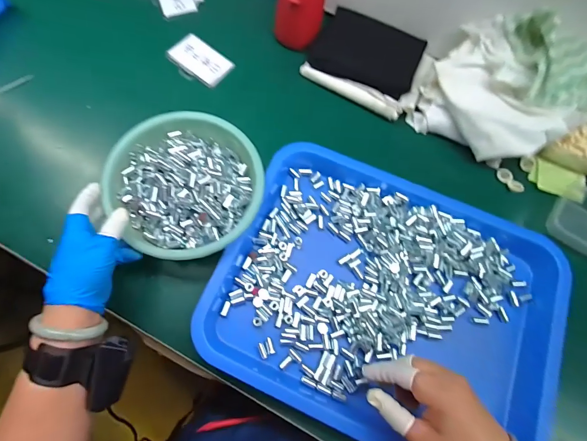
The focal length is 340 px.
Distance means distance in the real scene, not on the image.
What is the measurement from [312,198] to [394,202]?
10.5 centimetres

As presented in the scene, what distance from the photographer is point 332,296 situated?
1.388 feet

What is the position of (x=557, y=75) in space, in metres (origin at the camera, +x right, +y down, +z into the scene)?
(0.314, -0.173, 0.448)

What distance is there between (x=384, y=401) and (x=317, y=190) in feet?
0.861

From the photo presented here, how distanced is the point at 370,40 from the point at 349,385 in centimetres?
52.7

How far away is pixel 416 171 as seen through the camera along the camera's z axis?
56.3 centimetres

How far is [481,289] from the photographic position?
17.86 inches

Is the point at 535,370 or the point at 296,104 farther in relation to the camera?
the point at 296,104

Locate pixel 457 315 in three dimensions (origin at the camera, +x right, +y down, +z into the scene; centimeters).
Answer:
(19.4, 11.5, 43.3)

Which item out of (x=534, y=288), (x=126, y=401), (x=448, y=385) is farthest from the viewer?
(x=126, y=401)

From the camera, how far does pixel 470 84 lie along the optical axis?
0.499 metres

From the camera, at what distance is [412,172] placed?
566 mm

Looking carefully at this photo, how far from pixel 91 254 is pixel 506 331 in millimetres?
480

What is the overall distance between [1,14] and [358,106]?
59.8 cm

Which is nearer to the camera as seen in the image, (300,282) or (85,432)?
(85,432)

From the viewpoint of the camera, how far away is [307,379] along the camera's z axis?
38.7 centimetres

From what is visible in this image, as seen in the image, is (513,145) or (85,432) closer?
(85,432)

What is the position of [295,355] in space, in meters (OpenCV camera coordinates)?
(0.001, 0.154, 0.393)

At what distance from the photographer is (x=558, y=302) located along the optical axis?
0.443 metres

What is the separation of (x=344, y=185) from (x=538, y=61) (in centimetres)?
27.0

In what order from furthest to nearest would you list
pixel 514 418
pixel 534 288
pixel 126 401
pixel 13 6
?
pixel 126 401 > pixel 13 6 > pixel 534 288 > pixel 514 418

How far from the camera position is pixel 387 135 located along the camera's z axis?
1.840 feet

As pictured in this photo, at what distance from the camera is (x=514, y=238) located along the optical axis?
463mm
